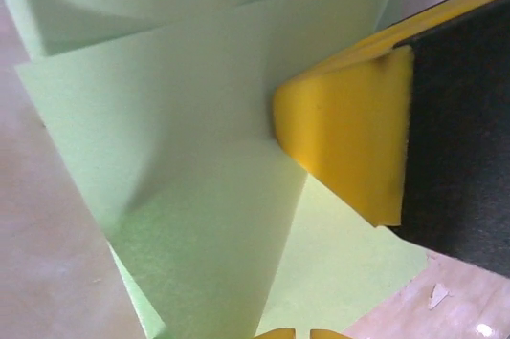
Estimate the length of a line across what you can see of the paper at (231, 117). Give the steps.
Physical span ≈ 6.6 cm
Endpoints: (204, 16), (274, 275)
Span in the image = √((274 - 204)² + (275 - 16)²) = 268 px
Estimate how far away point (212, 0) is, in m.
0.077
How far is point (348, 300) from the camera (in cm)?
13.3
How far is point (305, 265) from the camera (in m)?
0.115
